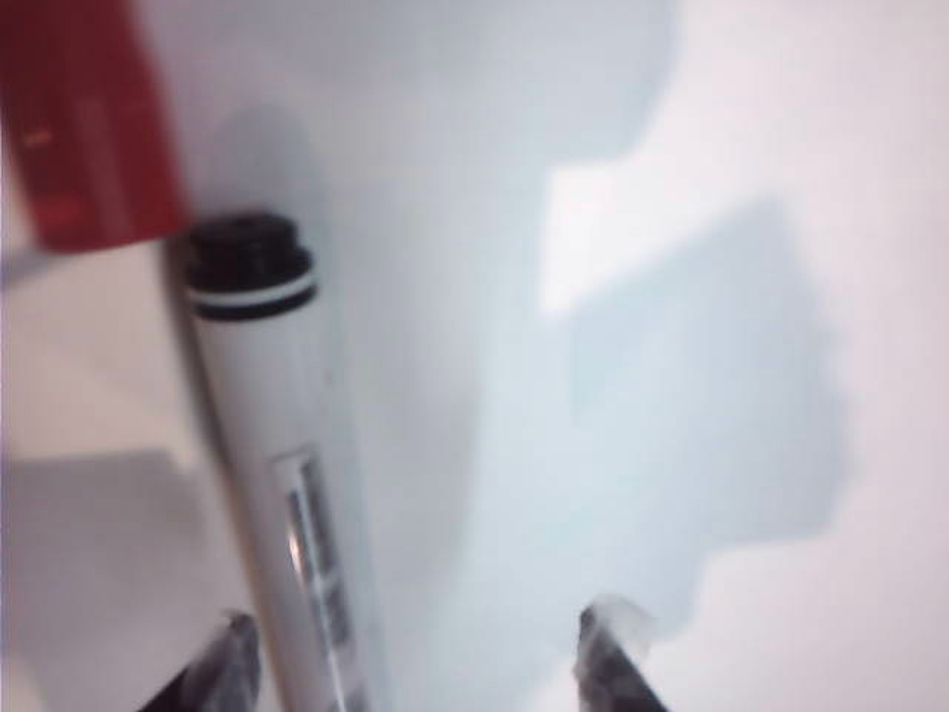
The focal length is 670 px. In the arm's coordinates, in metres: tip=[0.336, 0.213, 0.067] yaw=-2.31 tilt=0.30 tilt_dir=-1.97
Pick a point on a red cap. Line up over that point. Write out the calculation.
Red cap: at (88, 134)
Going straight down, the gripper lands at: (391, 497)
Error right in the image ≈ -0.032 m
Error up in the image ≈ 0.064 m
Image right, in the arm's axes = (cos(yaw), sin(yaw)) = (cos(-2.31), sin(-2.31)) = (-0.674, -0.739)
Image up, in the arm's axes = (-sin(yaw), cos(yaw)) = (0.739, -0.674)
Move = error right × image right + error up × image up = -0.032 × (-0.674, -0.739) + 0.064 × (0.739, -0.674) = (0.069, -0.019) m
Goal = tip + move = (0.336, 0.213) + (0.069, -0.019) = (0.405, 0.194) m
Distance to move = √(0.069² + (-0.019)²) = 0.072 m
Lined up to begin with (within 0.02 m)? 0.072 ≥ 0.02, so no
